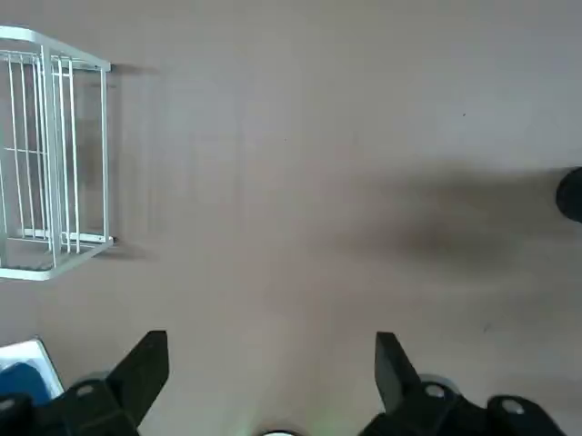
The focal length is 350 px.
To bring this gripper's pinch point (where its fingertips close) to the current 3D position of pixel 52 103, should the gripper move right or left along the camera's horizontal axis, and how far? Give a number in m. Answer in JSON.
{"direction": "left", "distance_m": 0.306}

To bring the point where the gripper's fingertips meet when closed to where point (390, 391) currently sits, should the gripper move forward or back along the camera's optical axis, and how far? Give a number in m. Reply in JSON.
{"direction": "back", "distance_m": 0.039}

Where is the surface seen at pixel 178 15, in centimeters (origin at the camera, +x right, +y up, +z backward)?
(-18.4, 33.5, -56.4)

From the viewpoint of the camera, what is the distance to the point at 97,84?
0.59 meters

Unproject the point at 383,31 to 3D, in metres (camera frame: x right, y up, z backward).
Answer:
(0.145, 0.307, -0.561)

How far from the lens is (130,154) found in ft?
2.01

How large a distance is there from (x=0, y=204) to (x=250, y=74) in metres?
0.50

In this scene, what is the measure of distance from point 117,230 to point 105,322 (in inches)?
7.54

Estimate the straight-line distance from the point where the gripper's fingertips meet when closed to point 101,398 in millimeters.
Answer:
76

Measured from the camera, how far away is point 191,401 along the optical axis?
2.345ft

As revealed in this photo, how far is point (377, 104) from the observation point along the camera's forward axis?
0.58m

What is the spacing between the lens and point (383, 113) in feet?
1.93

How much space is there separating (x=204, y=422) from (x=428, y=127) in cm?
71.9

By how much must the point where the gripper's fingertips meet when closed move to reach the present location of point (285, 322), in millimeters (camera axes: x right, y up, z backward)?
(-4, -140, -516)

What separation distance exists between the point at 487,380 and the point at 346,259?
1.232ft

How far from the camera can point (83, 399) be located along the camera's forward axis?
93 mm

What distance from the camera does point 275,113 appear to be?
592 mm

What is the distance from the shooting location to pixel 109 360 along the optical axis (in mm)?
700

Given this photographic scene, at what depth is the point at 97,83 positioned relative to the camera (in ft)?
1.93

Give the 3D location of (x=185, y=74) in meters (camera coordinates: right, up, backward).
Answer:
(-0.177, 0.248, -0.583)

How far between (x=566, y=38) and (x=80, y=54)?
29.12 inches

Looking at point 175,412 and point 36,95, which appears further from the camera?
point 175,412

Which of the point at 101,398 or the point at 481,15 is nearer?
the point at 101,398

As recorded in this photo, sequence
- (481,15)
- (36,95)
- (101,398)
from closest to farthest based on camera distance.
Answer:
(101,398) → (481,15) → (36,95)

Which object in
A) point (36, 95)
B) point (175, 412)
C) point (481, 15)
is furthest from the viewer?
point (175, 412)

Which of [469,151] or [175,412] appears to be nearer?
[469,151]

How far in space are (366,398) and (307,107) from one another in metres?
0.57
